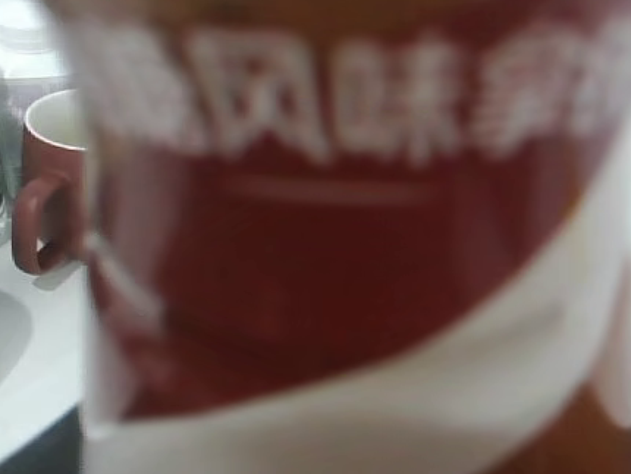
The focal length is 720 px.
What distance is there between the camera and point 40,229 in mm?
419

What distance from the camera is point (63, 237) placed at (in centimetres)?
43.4

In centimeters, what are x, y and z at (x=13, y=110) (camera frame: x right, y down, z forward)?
(-18.1, -7.6, 45.3)

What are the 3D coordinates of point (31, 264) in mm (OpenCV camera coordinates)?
(-155, 15, 413)

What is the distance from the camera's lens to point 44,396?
0.369 m

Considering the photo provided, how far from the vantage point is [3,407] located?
362 mm

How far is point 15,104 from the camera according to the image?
0.452 m

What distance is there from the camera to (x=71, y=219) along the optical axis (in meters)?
0.427

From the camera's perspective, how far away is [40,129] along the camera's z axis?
44.0cm

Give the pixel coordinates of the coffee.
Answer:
(357, 275)

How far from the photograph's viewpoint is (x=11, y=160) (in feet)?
1.532
